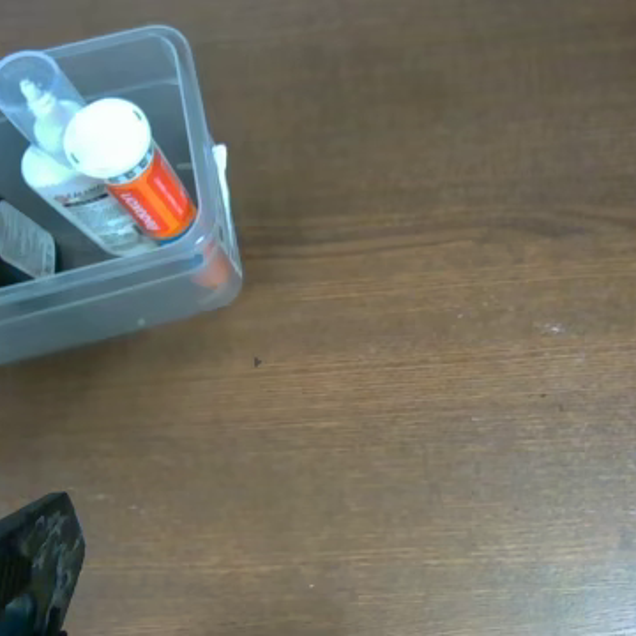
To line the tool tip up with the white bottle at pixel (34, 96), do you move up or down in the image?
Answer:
up
